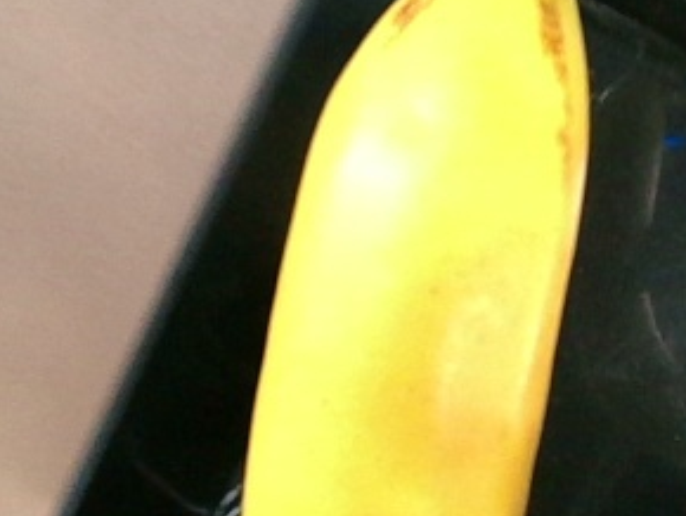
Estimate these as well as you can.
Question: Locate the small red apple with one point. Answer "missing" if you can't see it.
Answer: missing

